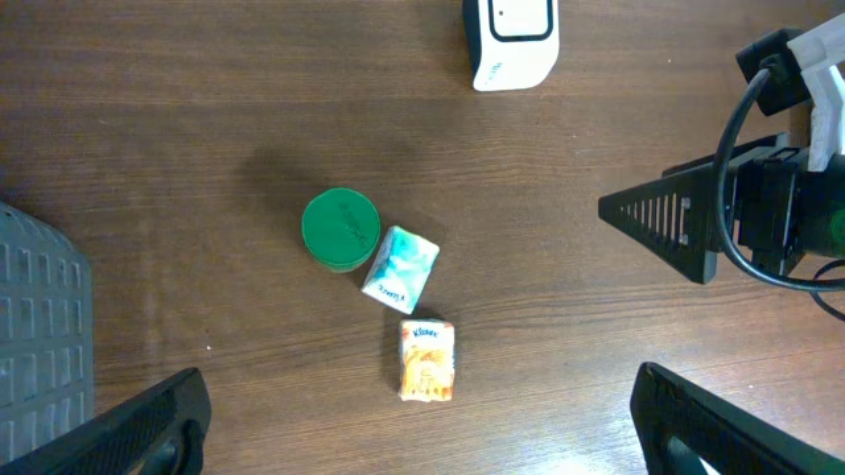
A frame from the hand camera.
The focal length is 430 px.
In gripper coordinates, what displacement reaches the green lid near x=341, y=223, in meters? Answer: left by 0.069 / down by 0.076 / forward by 0.261
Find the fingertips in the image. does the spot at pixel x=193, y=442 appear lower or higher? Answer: lower
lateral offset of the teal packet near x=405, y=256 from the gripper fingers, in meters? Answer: left by 0.017
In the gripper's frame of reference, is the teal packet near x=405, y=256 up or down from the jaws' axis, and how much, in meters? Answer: down by 0.129
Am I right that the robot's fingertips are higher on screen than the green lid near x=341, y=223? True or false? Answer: false
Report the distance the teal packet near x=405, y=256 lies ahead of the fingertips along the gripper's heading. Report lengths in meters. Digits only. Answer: 0.300
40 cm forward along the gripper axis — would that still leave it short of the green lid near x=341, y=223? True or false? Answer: false
